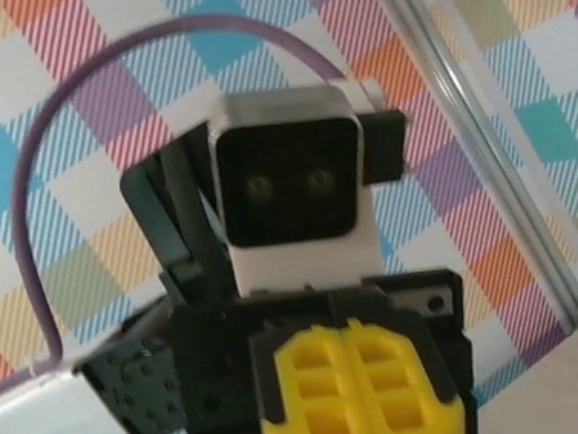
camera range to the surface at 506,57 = 785 mm.
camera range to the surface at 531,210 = 918 mm.
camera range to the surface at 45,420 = 321 mm.
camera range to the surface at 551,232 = 920 mm.
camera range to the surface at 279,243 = 188 mm.
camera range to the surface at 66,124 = 791 mm.
